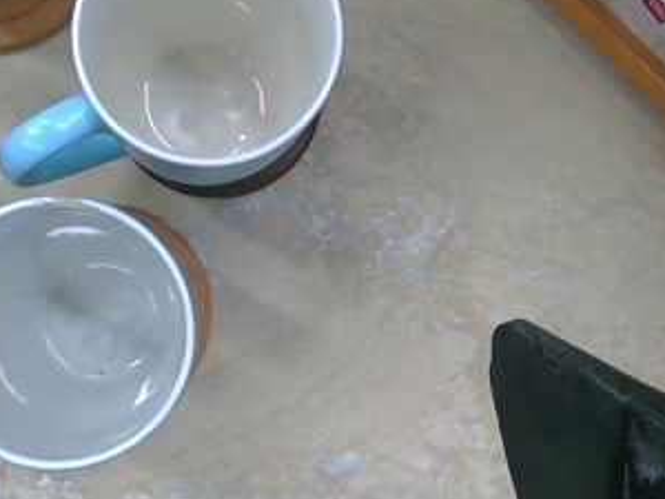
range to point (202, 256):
14.5 in
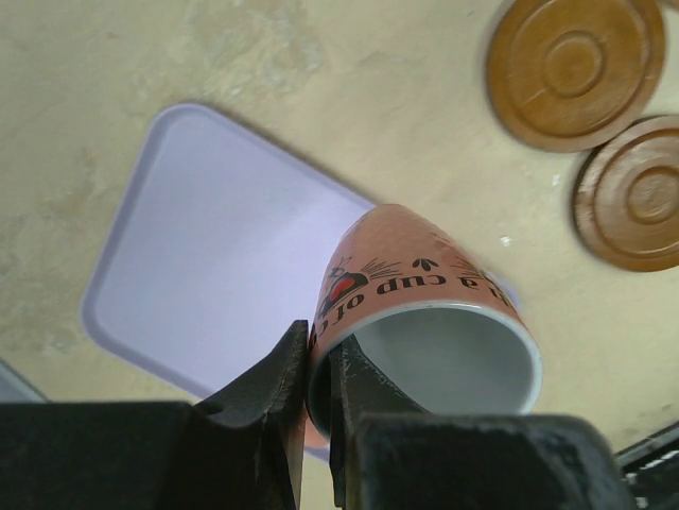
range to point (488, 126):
11.2 in
